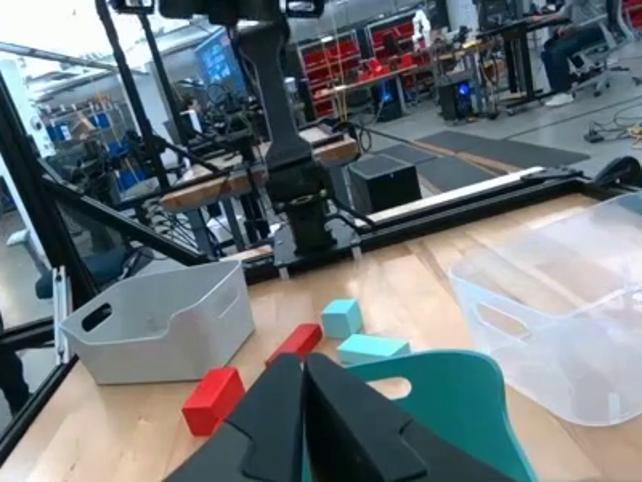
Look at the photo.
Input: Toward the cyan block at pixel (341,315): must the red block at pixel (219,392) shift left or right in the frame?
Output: Right
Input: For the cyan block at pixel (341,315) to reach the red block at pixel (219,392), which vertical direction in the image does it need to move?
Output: Down
